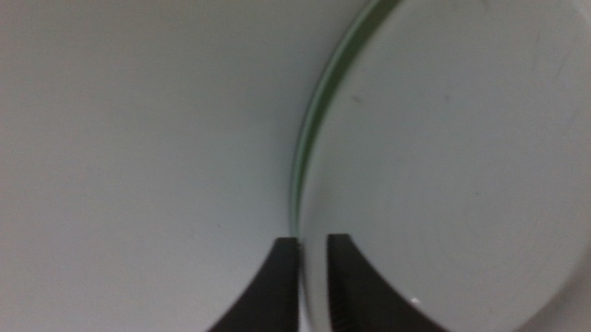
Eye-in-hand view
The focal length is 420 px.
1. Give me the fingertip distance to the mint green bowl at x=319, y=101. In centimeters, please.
approximately 5.9cm
